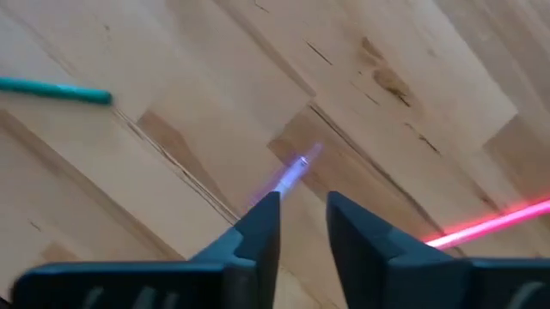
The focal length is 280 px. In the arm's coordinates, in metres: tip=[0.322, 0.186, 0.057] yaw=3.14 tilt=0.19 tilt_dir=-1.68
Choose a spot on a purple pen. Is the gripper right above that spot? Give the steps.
Purple pen: at (292, 174)
Where the gripper would land: (295, 167)
Gap right in the picture ≈ -0.002 m
Gap up in the picture ≈ -0.005 m
Picture right, in the arm's axes = (cos(yaw), sin(yaw)) = (cos(3.14), sin(3.14)) = (-1.000, 0.002)
Picture up, in the arm's axes = (-sin(yaw), cos(yaw)) = (-0.002, -1.000)
Move = gap right × picture right + gap up × picture up = -0.002 × (-1.000, 0.002) + (-0.005) × (-0.002, -1.000) = (0.002, 0.005) m
Goal = tip + move = (0.322, 0.186) + (0.002, 0.005) = (0.324, 0.191) m
Length of the move = √(0.002² + 0.005²) = 0.005 m
Lined up (within 0.02 m)? 0.005 < 0.02, so yes
